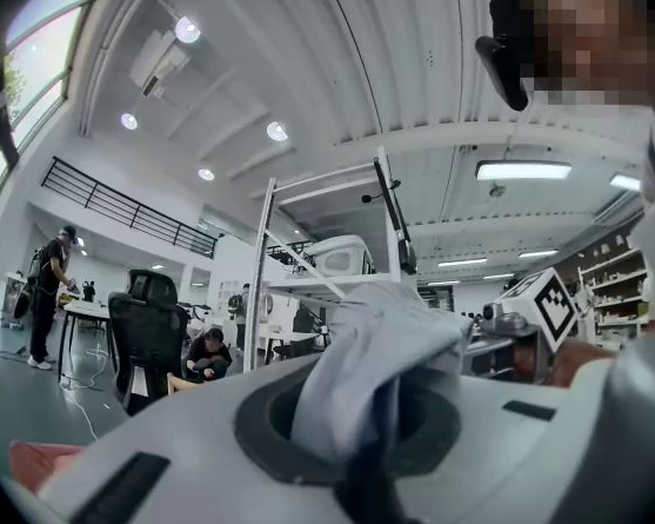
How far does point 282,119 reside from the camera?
3.521 ft

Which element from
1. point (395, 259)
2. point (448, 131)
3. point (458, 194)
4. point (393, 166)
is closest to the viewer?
point (395, 259)

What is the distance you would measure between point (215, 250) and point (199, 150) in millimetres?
3432

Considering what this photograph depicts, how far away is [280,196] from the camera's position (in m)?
0.87

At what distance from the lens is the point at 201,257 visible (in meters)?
5.49

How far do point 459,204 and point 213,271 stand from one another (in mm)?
6663

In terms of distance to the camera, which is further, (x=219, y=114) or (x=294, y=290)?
(x=219, y=114)

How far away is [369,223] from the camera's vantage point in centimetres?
101.1

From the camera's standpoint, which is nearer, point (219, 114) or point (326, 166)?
point (326, 166)

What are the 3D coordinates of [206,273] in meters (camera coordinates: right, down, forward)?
(-4.226, 0.407, 5.565)

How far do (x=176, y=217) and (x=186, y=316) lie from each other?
6.03 metres

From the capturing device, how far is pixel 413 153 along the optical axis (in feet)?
5.04

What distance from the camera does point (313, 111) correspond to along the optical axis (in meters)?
1.15

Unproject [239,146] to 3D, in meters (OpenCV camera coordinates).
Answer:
(-2.772, -3.558, 4.656)

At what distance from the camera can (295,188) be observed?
826 millimetres

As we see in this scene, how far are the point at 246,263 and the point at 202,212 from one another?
2.92 metres

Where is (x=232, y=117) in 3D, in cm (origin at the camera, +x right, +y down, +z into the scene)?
(-262.1, -388.3, 370.1)

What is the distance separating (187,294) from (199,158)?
457.5 cm

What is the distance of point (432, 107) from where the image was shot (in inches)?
40.95

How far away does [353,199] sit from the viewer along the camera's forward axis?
2.656 ft

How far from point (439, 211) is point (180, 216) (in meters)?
7.10

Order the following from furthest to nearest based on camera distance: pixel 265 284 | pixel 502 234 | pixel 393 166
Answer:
pixel 502 234 > pixel 393 166 > pixel 265 284

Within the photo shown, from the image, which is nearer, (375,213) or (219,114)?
(375,213)
